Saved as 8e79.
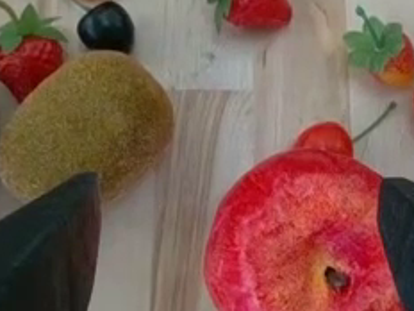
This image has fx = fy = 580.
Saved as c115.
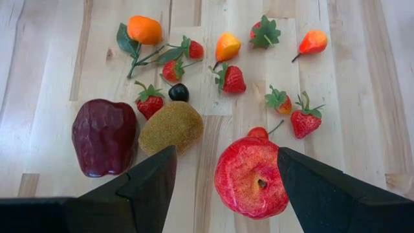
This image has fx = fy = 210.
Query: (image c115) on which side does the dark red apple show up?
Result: left
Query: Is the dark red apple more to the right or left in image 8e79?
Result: right
